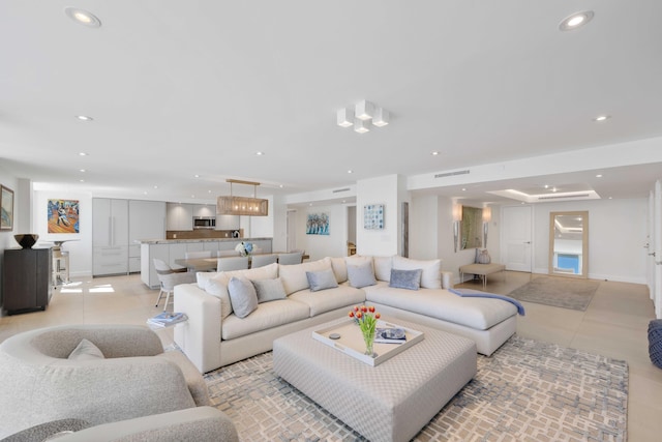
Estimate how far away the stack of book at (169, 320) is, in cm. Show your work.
Endpoints: (148, 324), (185, 313)
True span ≈ 35.8 cm
Span in pixels = √((185 - 148)² + (324 - 313)²) = 39 px
Focal length ≈ 290 px
Distance from the camera = focal length × true span / span in pixels = 290 × 35.8 / 39 = 266.2 cm
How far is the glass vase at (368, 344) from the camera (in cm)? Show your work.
Endpoints: (370, 332), (371, 357)
True span ≈ 19.8 cm
Span in pixels = √((371 - 370)² + (357 - 332)²) = 25 px
Distance from the camera = focal length × true span / span in pixels = 290 × 19.8 / 25 = 229.7 cm
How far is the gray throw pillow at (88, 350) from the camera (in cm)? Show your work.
Endpoints: (67, 358), (105, 358)
True span ≈ 21.7 cm
Span in pixels = 105 - 67 = 38 px
Distance from the camera = focal length × true span / span in pixels = 290 × 21.7 / 38 = 165.6 cm
